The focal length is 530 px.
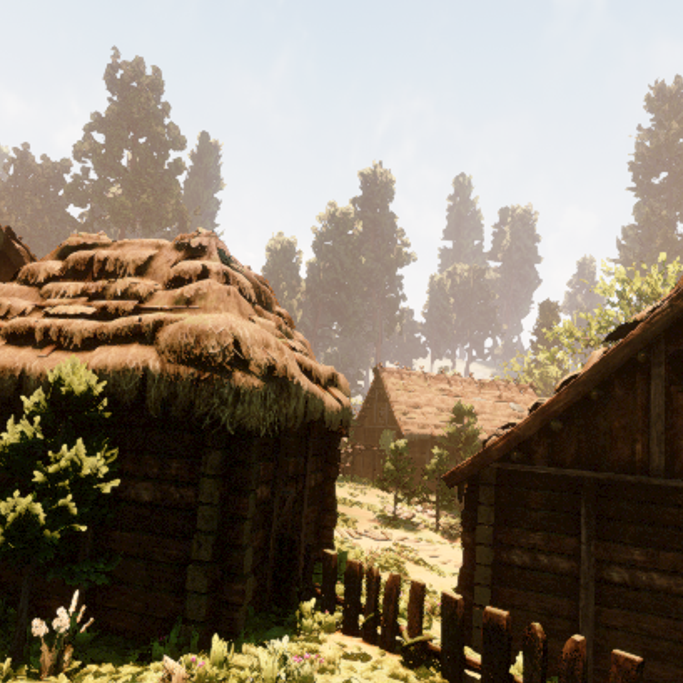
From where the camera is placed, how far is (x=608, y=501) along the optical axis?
9.88m

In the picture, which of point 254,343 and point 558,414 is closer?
point 254,343

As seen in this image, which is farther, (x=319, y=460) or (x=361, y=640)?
(x=319, y=460)

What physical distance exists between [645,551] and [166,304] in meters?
9.13

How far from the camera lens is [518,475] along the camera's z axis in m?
10.5

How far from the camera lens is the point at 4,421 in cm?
807

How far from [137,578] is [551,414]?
7.68 meters

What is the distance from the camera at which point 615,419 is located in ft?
34.2

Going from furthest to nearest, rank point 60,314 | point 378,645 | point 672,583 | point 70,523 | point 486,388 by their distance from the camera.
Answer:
point 486,388 → point 672,583 → point 60,314 → point 378,645 → point 70,523

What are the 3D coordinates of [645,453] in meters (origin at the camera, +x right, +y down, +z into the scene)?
(5.48, 2.07, 10.13)

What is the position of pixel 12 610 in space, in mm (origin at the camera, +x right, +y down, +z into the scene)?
(-4872, 3985, 7396)

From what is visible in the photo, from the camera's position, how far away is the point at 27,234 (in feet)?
234

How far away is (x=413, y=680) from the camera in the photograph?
19.2ft

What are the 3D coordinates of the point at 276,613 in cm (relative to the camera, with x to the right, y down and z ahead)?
(-109, 447, 852)

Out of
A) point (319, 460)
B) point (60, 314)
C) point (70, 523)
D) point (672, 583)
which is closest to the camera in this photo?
point (70, 523)

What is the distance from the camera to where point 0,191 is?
7331 cm

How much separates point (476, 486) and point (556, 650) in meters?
3.07

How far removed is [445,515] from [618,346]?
72.0 feet

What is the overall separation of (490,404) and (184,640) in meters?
33.7

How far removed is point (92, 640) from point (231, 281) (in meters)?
5.65

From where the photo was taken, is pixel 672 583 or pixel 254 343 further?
pixel 672 583

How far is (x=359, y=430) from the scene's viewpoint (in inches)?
1583

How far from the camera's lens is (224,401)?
6.93m
